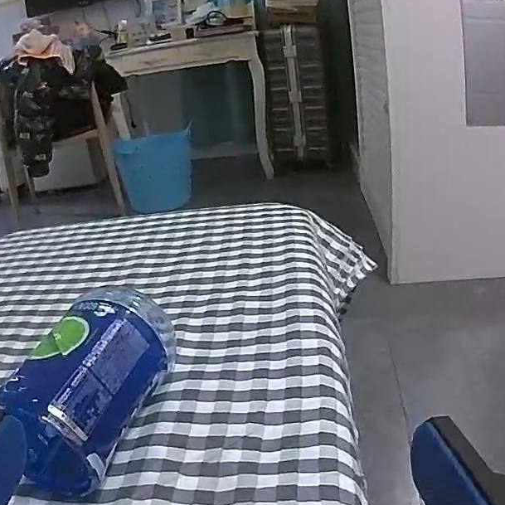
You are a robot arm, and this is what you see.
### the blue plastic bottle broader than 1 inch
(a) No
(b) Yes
b

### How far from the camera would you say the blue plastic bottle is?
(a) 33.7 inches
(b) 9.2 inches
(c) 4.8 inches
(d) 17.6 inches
b

